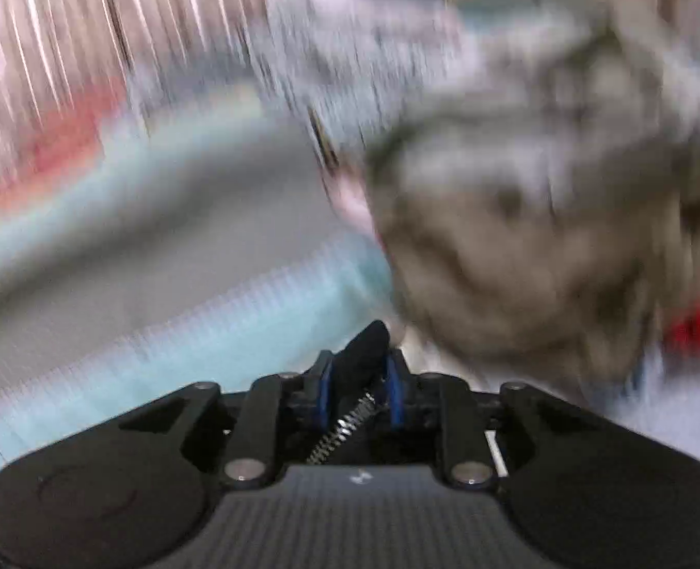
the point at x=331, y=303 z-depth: 24 centimetres
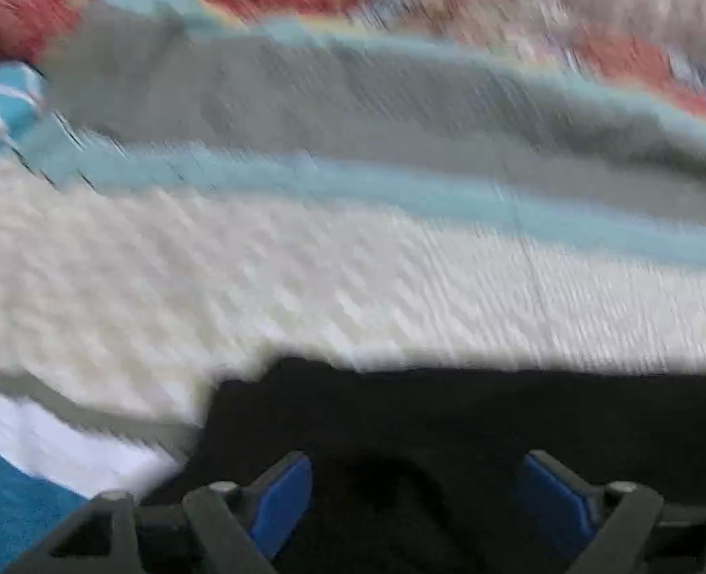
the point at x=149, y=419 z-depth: 25 centimetres
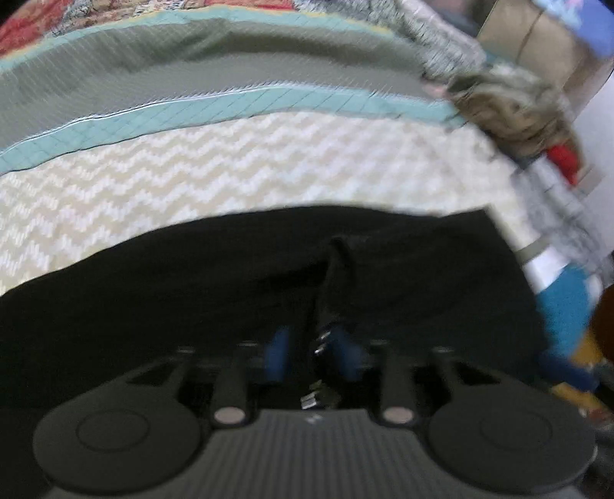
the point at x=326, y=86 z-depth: 41 centimetres
